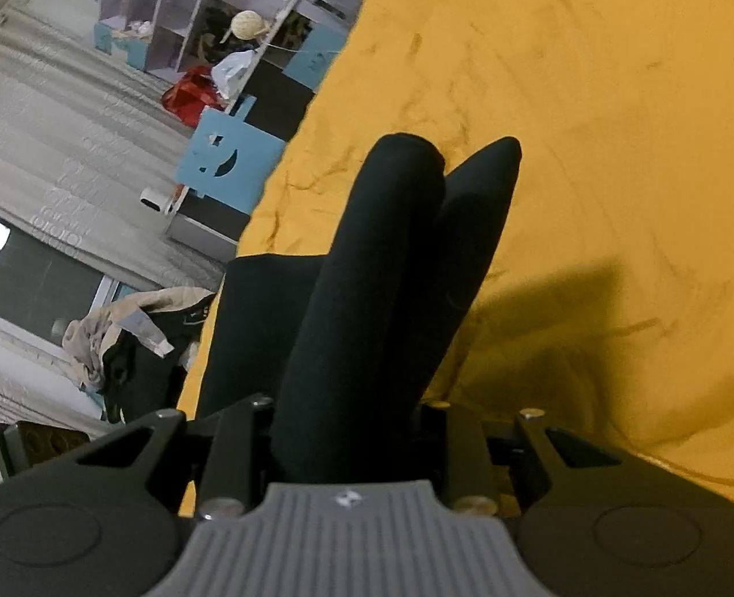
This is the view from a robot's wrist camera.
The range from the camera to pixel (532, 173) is 11 inches.
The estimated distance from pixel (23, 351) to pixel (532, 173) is 109 inches.
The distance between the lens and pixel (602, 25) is 10 inches.
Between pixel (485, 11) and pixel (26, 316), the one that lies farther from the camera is pixel (26, 316).
